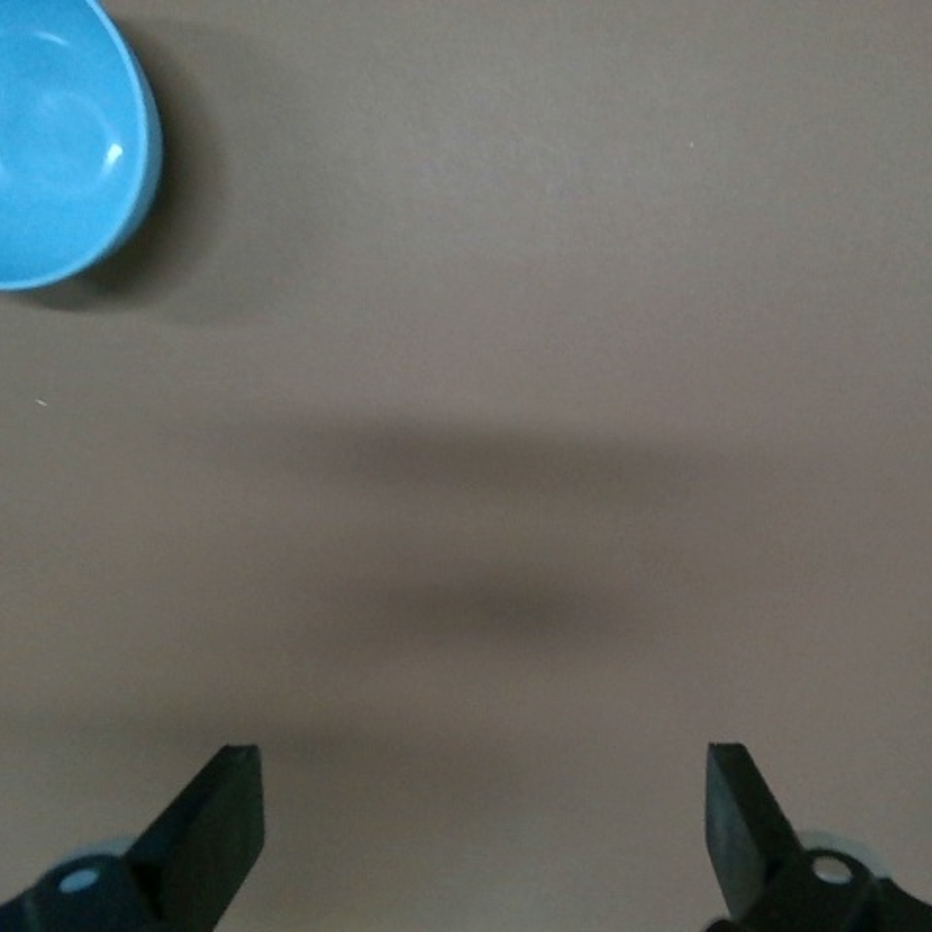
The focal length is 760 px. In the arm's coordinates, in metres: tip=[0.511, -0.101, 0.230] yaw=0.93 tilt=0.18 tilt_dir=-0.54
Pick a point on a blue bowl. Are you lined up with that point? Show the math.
Blue bowl: pixel (33, 127)
Spot straight below the gripper: (504, 474)
Gap right in the image ~ -0.205 m
Gap up in the image ~ 0.170 m
Image right, in the arm's axes = (cos(yaw), sin(yaw)) = (cos(0.93), sin(0.93)) = (0.598, 0.802)
Image up, in the arm's axes = (-sin(yaw), cos(yaw)) = (-0.802, 0.598)
Move = gap right * image right + gap up * image up = -0.205 * (0.598, 0.802) + 0.170 * (-0.802, 0.598) = (-0.259, -0.063) m
New position = tip + move = (0.511, -0.101) + (-0.259, -0.063) = (0.252, -0.164) m
Length of the move = sqrt((-0.259)**2 + (-0.063)**2) = 0.267 m
Lined up (within 0.02 m)? 0.267 >= 0.02, so no
